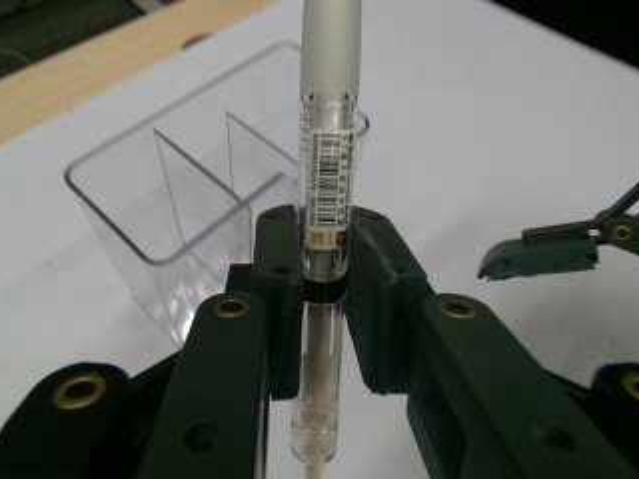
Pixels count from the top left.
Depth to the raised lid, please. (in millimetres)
Can't see any raised lid
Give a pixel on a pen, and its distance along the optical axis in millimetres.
(326, 170), 96 millimetres
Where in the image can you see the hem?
Can't see any hem
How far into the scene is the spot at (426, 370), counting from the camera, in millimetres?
Approx. 76 millimetres
